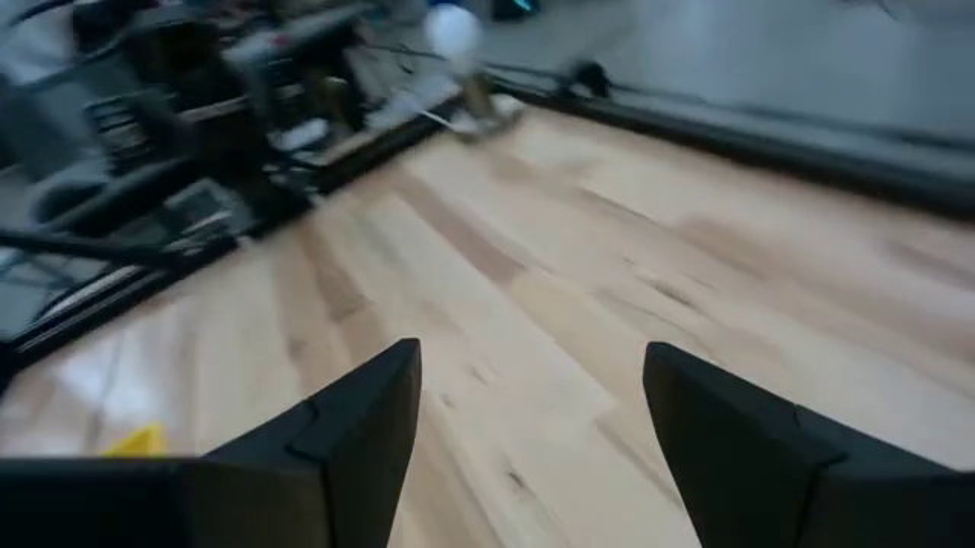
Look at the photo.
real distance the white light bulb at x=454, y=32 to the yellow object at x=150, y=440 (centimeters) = 51.9
